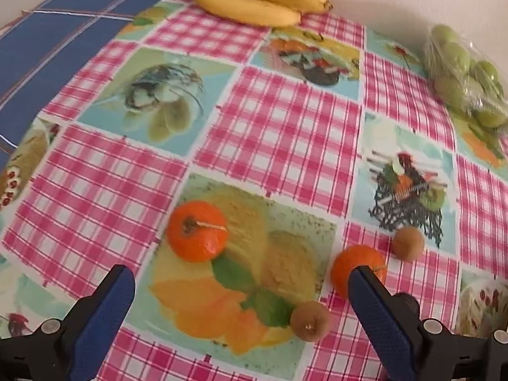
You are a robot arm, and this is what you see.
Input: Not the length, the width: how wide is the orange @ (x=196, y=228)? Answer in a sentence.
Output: For the orange @ (x=196, y=228), the width is 3.5 cm.
